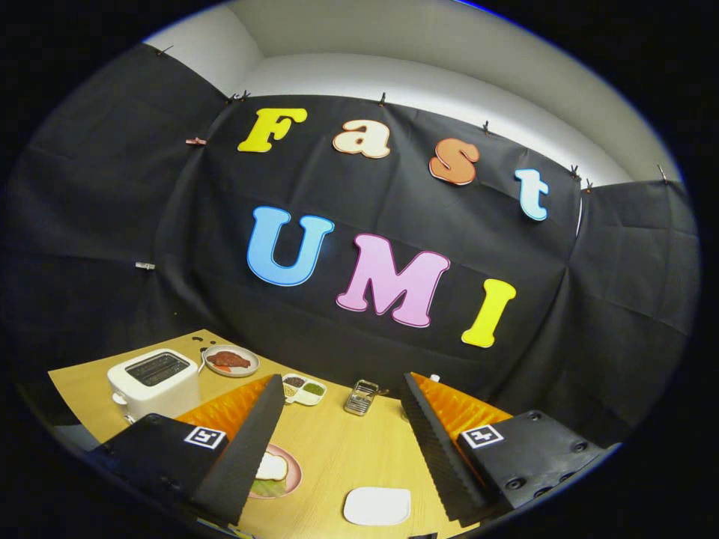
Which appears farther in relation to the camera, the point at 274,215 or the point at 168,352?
the point at 274,215

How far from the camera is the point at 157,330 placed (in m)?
0.888

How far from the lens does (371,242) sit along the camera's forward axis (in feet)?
2.849

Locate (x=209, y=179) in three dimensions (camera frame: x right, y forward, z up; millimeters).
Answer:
(-721, 959, 515)

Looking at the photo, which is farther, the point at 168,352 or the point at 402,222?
the point at 402,222

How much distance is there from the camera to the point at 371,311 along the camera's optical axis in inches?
33.69

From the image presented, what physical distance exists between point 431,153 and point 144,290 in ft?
4.873

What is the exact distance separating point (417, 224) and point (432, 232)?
2.51 inches

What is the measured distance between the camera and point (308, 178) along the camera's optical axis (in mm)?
910

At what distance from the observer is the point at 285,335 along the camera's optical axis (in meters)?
0.880

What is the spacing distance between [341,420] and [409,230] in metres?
0.746

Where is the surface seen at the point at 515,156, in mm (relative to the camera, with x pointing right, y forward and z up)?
(703, 824, 585)

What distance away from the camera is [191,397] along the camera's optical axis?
0.380m

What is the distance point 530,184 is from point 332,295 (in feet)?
3.273

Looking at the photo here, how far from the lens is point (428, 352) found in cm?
83.2

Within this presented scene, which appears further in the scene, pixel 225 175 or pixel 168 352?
pixel 225 175

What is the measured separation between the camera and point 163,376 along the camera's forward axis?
1.050ft
